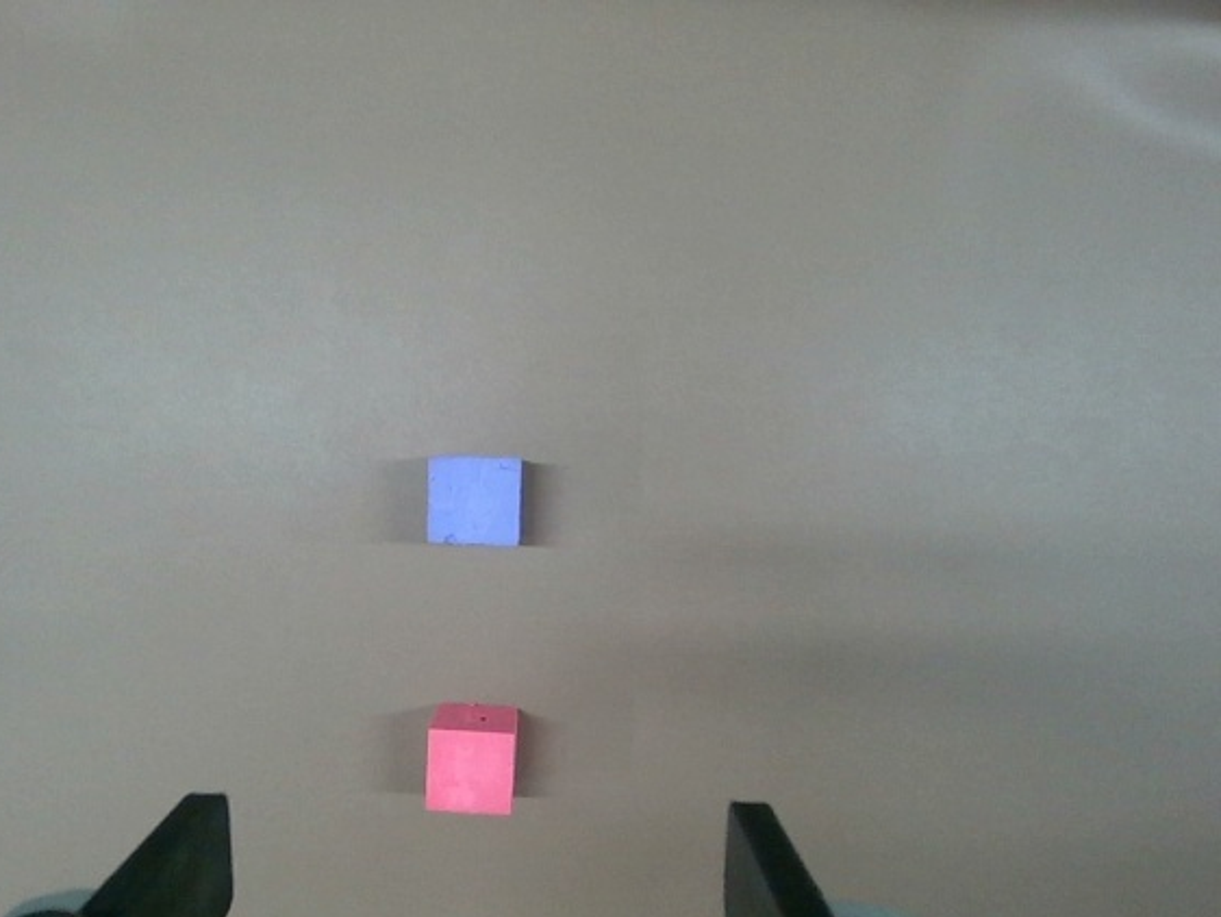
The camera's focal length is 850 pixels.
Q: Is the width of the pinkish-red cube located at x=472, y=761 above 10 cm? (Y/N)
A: N
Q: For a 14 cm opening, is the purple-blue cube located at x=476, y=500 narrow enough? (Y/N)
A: Y
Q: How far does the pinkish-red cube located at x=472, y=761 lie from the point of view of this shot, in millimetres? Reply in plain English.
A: Looking through the camera, the pinkish-red cube located at x=472, y=761 is about 583 mm away.
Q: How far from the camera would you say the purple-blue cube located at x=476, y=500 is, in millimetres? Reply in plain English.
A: The depth of the purple-blue cube located at x=476, y=500 is 565 mm.
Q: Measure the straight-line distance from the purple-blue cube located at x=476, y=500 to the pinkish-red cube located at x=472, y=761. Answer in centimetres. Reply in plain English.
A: Measured point to point, the purple-blue cube located at x=476, y=500 and the pinkish-red cube located at x=472, y=761 are 18.1 cm apart.
